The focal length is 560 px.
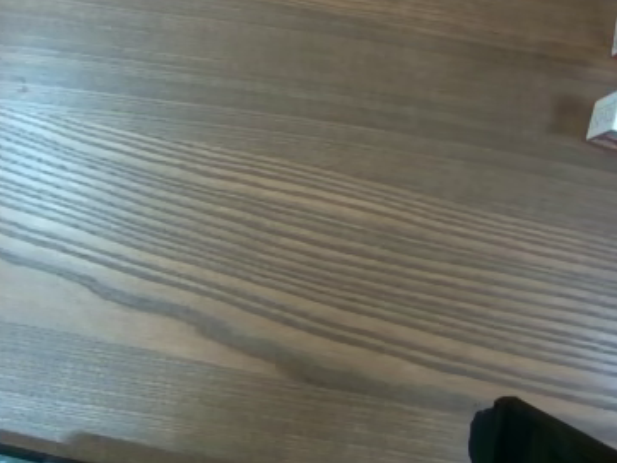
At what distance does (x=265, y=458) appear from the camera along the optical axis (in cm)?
38.0

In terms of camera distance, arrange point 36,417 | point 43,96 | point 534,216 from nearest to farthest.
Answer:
point 36,417 → point 43,96 → point 534,216

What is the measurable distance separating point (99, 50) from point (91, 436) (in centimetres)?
28.0

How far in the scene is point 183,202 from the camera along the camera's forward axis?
1.285 ft

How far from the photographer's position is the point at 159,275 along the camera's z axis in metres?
0.384

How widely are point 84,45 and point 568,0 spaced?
0.364m

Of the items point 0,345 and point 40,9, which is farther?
point 40,9

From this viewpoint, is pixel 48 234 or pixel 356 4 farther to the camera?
pixel 356 4

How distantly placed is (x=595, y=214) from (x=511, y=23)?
0.153 meters

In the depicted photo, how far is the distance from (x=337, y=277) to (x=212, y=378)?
0.112m

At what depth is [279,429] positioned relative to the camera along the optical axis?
383 millimetres

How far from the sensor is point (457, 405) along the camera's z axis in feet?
1.316

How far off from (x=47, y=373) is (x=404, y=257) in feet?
0.869

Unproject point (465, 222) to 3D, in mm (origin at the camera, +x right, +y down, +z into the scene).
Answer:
(109, -6, 417)

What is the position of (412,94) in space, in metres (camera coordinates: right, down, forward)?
(0.074, -0.100, 0.423)

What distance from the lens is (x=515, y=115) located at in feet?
1.415

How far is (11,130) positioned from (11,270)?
104mm

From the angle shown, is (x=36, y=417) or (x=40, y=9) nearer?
(x=36, y=417)

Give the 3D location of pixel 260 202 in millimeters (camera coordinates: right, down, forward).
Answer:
(-36, -21, 399)

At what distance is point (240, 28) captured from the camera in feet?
1.350

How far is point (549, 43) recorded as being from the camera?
0.441 metres

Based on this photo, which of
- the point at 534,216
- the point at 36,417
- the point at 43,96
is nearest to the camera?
the point at 36,417

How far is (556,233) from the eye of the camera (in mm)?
425
